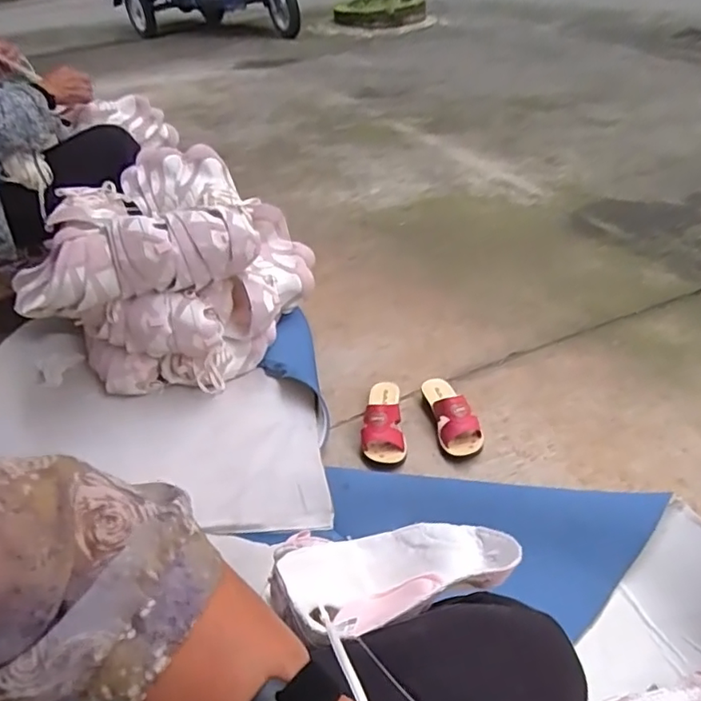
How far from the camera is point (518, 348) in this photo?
1.35 meters

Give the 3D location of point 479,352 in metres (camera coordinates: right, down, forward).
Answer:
(0.306, 0.009, 1.337)

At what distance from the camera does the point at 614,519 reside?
0.85 meters

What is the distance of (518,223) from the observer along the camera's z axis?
6.181 ft

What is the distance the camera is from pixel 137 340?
118.7 centimetres

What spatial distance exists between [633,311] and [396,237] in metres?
0.72

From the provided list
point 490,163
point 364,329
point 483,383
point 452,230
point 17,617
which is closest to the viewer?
point 17,617

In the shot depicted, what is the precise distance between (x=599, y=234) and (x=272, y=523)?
4.701ft

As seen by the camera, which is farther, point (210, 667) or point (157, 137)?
point (157, 137)

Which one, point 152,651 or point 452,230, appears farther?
point 452,230

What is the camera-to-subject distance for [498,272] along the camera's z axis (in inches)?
62.74

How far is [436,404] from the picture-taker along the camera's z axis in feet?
3.74

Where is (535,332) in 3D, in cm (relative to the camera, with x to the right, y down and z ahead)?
(45.5, -3.9, 139.1)

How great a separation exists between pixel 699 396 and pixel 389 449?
26.95 inches

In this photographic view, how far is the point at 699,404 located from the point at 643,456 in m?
0.23

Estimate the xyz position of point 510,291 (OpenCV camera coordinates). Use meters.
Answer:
(0.421, -0.148, 1.508)

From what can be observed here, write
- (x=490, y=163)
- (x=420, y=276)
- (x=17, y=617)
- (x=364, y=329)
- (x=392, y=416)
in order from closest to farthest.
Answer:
(x=17, y=617) → (x=392, y=416) → (x=364, y=329) → (x=420, y=276) → (x=490, y=163)

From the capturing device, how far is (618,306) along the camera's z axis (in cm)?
149.0

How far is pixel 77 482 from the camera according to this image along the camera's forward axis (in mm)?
252

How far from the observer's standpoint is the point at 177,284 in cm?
116.2

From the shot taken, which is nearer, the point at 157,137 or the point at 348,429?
the point at 348,429

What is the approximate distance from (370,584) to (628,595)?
0.54 meters

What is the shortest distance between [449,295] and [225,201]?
593mm
